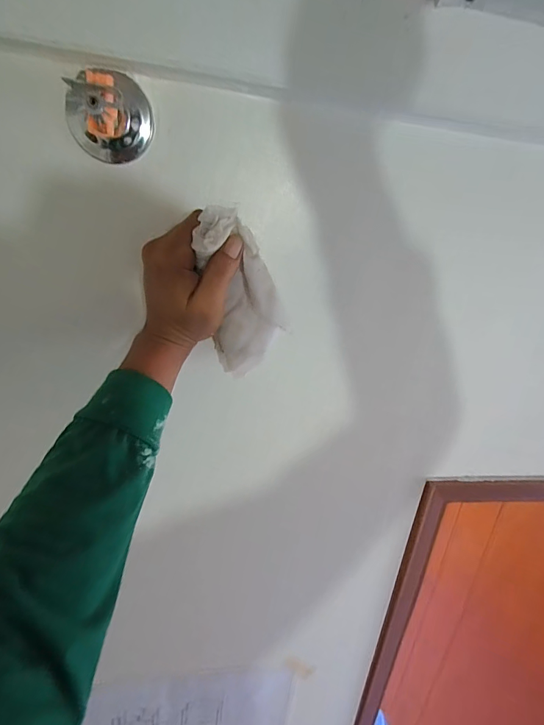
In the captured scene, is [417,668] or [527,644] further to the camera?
[417,668]

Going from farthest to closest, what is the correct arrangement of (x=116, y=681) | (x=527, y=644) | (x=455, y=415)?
(x=527, y=644), (x=116, y=681), (x=455, y=415)

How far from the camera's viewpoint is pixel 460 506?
1.596 metres

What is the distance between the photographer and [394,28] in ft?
1.027

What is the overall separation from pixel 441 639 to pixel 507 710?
1.082 ft

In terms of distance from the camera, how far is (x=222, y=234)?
1.004 feet

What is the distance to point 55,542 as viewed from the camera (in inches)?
10.35

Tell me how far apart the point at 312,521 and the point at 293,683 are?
1.077 feet

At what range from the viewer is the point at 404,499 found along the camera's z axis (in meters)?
0.546

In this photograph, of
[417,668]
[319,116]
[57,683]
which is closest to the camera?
[57,683]

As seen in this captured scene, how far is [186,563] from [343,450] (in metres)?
0.281

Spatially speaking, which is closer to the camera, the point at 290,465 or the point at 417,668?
the point at 290,465

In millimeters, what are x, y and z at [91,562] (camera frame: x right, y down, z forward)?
(-128, 142, 274)

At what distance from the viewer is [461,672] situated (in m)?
1.633

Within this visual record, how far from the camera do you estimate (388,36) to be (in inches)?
12.45

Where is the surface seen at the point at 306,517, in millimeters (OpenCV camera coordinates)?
(50, 226, 561)

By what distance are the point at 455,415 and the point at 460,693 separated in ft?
6.012

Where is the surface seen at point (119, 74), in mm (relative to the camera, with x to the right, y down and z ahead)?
(-124, -235, 315)

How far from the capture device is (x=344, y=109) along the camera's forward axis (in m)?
0.351

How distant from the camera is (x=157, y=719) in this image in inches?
25.65

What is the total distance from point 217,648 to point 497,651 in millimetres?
1404

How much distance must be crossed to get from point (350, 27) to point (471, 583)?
1849mm
